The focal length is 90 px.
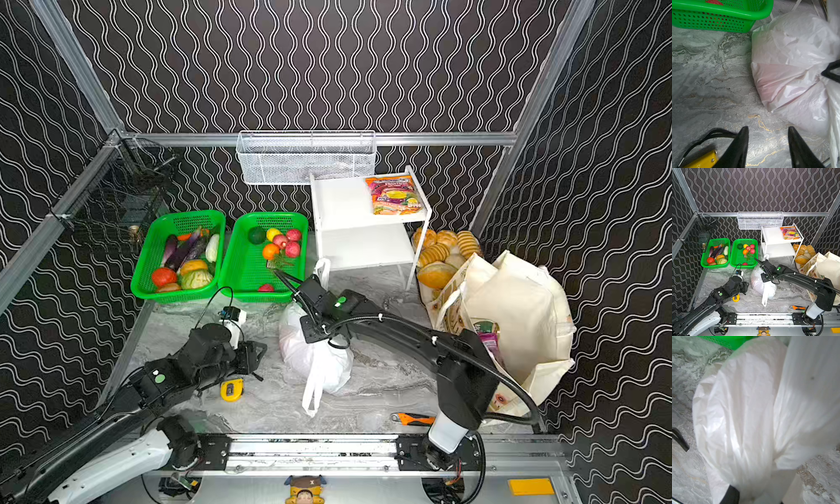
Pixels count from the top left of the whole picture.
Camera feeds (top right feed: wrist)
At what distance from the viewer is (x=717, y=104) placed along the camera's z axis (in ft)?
0.744

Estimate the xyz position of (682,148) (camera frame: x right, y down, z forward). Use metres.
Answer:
(-0.131, 0.108, 0.199)

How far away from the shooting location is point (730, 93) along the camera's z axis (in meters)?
0.238

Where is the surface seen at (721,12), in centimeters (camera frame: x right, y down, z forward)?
(-6.0, -11.9, 17.1)

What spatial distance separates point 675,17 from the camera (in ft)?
0.643

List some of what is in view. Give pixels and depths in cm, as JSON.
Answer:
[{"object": "bag", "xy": [789, 69], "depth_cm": 15.5}]

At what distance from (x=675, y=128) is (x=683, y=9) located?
19.4 centimetres

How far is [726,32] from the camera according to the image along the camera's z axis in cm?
26.8

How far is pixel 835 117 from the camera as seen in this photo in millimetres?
140

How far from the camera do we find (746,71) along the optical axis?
0.850 feet

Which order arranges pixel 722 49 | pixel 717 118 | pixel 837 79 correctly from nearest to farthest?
1. pixel 837 79
2. pixel 717 118
3. pixel 722 49

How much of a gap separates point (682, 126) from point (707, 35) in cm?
19.8

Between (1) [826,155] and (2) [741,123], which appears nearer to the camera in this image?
(2) [741,123]

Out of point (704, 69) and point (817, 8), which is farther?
point (817, 8)

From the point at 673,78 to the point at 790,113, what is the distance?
0.796ft

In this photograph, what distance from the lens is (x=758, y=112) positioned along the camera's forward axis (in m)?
0.244

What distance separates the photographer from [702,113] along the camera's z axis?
217mm

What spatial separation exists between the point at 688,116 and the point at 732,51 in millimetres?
167
